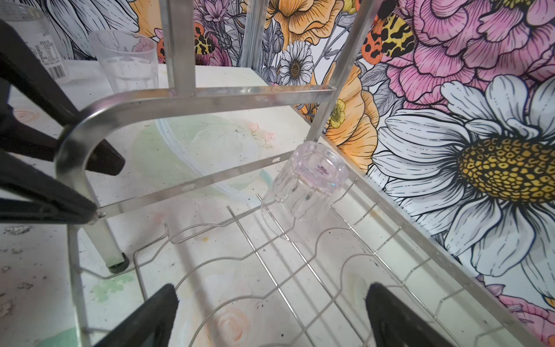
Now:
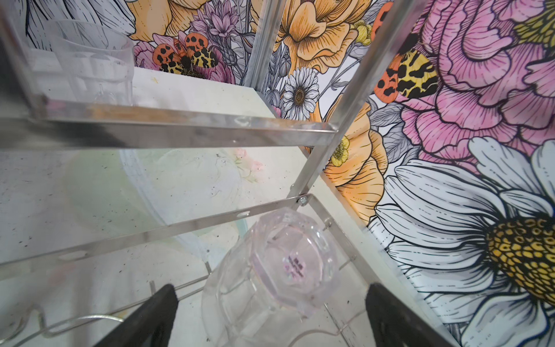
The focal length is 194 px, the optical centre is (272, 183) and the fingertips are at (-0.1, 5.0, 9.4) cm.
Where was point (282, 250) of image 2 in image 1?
[313, 163]
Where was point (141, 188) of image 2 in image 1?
[188, 161]
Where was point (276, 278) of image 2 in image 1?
[313, 173]
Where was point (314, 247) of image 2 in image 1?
[330, 163]
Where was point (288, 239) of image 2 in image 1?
[317, 158]
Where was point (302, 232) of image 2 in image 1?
[322, 155]
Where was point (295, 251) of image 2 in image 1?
[320, 163]
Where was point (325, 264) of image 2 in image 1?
[342, 169]
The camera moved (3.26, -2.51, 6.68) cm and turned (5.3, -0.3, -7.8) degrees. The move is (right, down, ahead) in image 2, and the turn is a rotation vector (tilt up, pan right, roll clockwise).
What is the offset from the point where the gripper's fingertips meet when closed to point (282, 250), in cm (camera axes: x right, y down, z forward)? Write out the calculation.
Match in image 1: (313, 163)
Lens distortion: small, but non-square pixels can throw off triangulation
Depth by eye ≈ 9.6 cm
Right of the camera ≈ 0.5 cm
Down from the camera ≈ 3.1 cm
Offset = (right, down, depth) − fingertips = (0.5, 3.1, 9.6) − (-0.1, 5.0, 9.4) = (0.6, -1.9, 0.2) cm
Would closing now pinch that exact spot? maybe
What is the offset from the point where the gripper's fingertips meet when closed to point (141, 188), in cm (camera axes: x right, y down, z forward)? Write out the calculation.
Match in image 1: (188, 161)
Lens distortion: small
With the camera's turn undone = (188, 161) rotated by (-5.3, 0.3, 7.8) degrees = (192, 168)
Shift in x = 192 − 141 = 51 px
Pixels from centre = 192 − 272 = -80 px
Depth = (focal length × move right − pixels from centre × move ahead) ÷ shift = (194 × 3.26 − (-80) × 6.68) ÷ 51 = (632.44 − (-534.4)) ÷ 51 = 1166.84 ÷ 51 = 22.9 cm
Right of the camera ≈ -15.4 cm
Down from the camera ≈ 0.4 cm
Offset = (right, down, depth) − fingertips = (-15.4, 0.4, 22.9) − (-0.1, 5.0, 9.4) = (-15.3, -4.6, 13.5) cm
Would closing now pinch that exact spot? no
